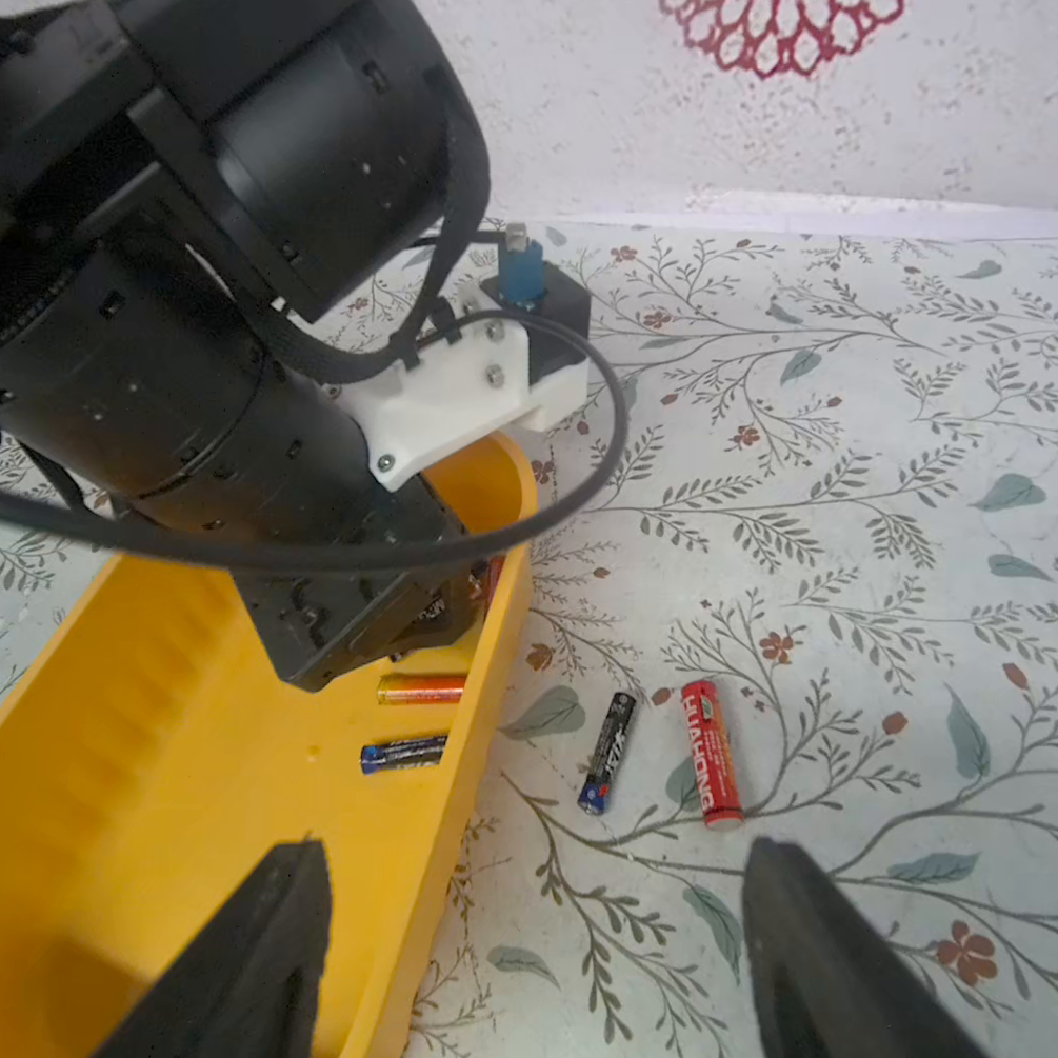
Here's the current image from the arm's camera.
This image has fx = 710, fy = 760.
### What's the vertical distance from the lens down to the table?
About 10.4 inches

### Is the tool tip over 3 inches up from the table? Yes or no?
Yes

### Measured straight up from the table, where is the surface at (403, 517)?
About 4.1 inches

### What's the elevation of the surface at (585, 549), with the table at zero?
About 0.0 inches

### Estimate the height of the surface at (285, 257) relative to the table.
About 7.5 inches

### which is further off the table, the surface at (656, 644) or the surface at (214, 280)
The surface at (214, 280)

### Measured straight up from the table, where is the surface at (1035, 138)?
About 1.6 inches

